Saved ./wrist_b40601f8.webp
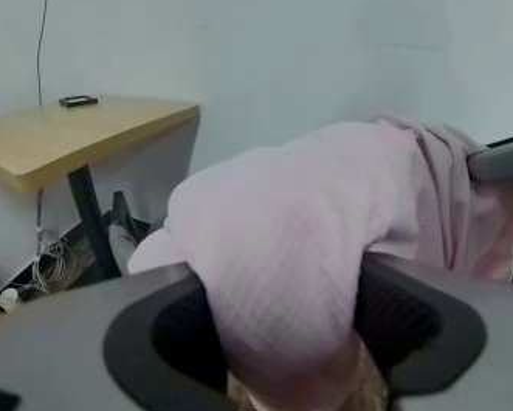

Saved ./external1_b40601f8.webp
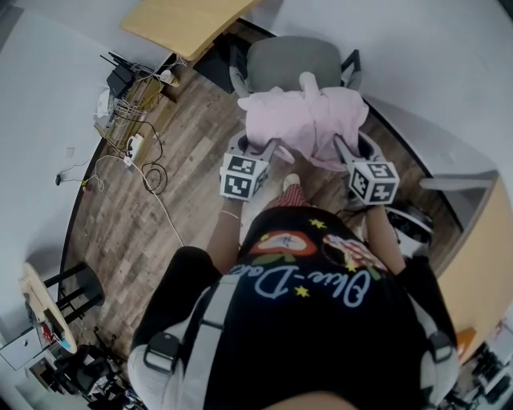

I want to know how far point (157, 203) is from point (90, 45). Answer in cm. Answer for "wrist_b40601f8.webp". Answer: It comes to 73.6 cm.
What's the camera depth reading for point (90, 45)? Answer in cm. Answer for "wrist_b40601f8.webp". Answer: That's 71.5 cm.
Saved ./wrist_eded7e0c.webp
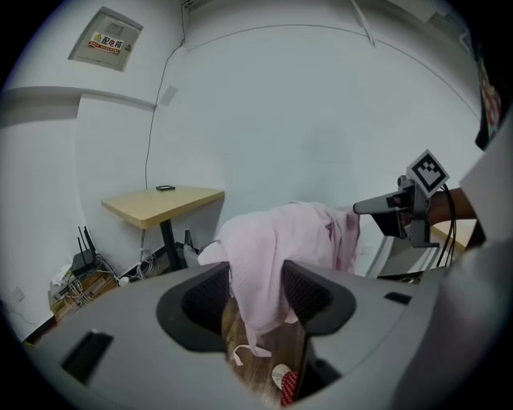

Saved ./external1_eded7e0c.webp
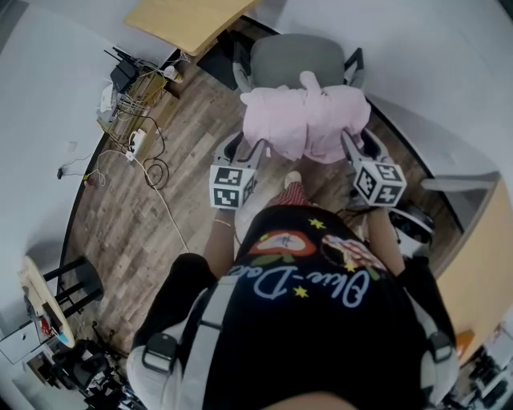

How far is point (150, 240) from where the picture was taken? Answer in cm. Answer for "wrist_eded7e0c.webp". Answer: It's 107.9 cm away.
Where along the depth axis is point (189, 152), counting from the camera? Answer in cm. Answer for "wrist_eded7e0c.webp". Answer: 83.1 cm, roughly.
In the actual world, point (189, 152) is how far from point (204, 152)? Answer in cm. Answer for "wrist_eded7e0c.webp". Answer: Looks like 13.6 cm.
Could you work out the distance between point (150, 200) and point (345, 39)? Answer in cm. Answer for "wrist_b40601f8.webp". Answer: I'd say 103.7 cm.
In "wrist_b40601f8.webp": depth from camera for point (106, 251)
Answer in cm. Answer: Its depth is about 84.7 cm.
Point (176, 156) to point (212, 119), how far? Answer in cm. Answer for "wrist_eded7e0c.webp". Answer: Roughly 41.9 cm in a straight line.
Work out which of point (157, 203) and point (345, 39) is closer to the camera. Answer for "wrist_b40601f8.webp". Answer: point (345, 39)
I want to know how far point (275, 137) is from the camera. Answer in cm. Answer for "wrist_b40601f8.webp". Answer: Roughly 75.6 cm.
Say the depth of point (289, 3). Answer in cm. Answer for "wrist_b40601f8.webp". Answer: 50.6 cm, roughly.
